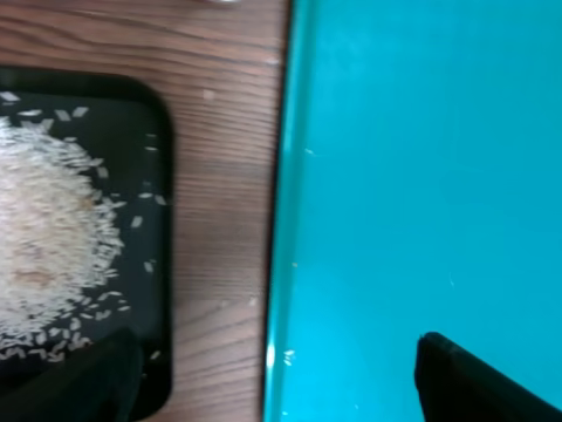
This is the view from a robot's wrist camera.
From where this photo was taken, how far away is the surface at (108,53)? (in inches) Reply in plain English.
Along the camera's viewing axis, the surface at (108,53) is 7.9 inches out.

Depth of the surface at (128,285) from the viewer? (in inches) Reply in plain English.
The z-distance from the camera to the surface at (128,285) is 9.1 inches.

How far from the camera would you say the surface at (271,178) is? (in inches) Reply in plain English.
From the lens, the surface at (271,178) is about 9.3 inches away.

